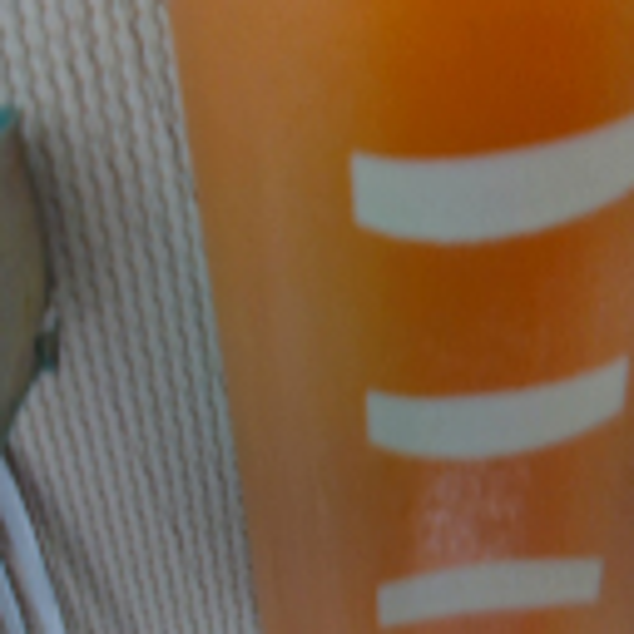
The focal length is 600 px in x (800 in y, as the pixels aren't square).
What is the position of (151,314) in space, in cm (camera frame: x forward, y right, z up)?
(8.5, -2.3, 0.1)

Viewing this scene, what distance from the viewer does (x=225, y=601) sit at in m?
0.104

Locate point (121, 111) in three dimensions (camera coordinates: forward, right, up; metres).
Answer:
(0.075, -0.024, 0.020)

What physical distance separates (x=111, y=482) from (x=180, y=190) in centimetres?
3.9

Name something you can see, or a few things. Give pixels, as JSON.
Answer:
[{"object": "yellow ridged bread loaf", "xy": [423, 324]}]

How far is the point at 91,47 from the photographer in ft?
0.237

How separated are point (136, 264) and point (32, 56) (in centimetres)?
2.2

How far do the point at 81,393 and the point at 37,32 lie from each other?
0.125ft

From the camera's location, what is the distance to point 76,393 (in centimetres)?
9.0

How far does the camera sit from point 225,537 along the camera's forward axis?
3.92 inches

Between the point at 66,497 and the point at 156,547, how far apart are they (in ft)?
0.050

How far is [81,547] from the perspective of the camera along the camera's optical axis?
101 mm

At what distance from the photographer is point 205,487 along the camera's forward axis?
0.315 feet

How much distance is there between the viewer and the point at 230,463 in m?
0.094

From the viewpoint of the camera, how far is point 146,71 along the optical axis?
2.88 inches
